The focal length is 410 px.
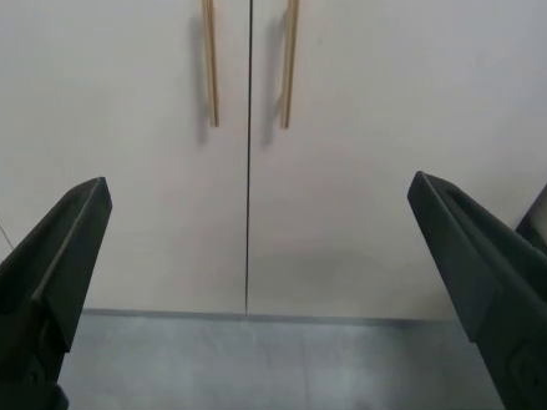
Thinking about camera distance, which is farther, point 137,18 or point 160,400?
point 160,400

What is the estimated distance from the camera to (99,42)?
0.397 metres

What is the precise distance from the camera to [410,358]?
2.829ft

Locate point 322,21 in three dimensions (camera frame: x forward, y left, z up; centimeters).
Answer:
(40.1, -4.5, 17.8)

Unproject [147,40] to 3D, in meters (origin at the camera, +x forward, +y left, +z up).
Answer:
(0.400, 0.129, 0.167)

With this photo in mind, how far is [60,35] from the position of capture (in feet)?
1.277

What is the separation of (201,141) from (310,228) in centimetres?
22.0

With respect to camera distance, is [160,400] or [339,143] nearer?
[339,143]

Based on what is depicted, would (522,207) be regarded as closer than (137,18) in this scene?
No

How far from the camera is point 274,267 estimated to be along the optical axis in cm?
67.6

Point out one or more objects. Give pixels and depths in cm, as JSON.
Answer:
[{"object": "cupboard doors", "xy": [396, 165], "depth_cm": 53.8}]

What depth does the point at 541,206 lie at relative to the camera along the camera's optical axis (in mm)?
632

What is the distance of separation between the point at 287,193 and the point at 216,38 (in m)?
0.232

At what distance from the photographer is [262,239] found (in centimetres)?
62.6

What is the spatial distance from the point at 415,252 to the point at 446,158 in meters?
0.188

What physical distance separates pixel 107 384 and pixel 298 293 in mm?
414

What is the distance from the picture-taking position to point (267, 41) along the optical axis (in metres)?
0.410

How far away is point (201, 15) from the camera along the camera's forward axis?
1.268ft
